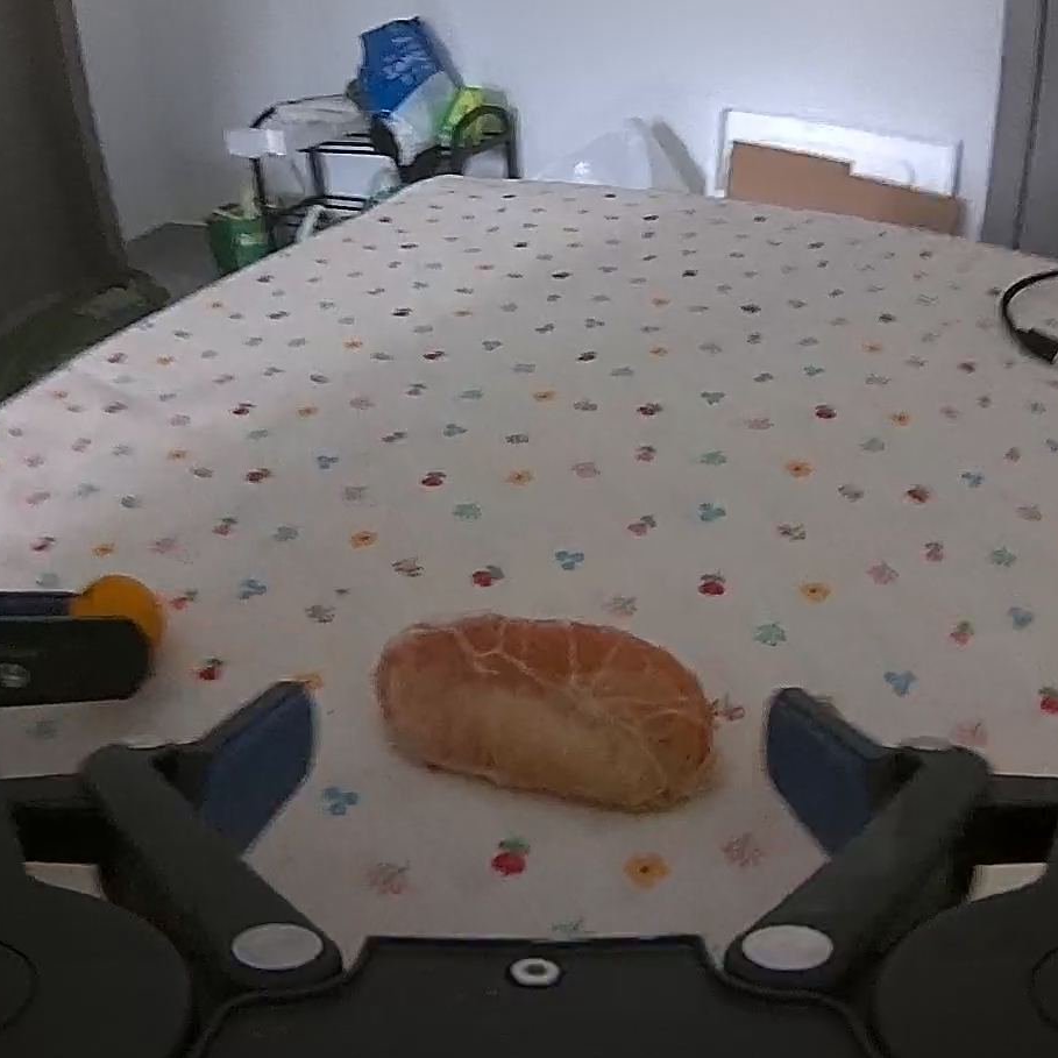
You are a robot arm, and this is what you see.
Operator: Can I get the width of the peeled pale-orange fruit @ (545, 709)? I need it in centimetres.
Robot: 3.5 centimetres
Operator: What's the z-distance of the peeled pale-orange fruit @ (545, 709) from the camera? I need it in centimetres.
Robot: 15.9 centimetres
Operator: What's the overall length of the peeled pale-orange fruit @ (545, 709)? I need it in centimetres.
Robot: 7.0 centimetres
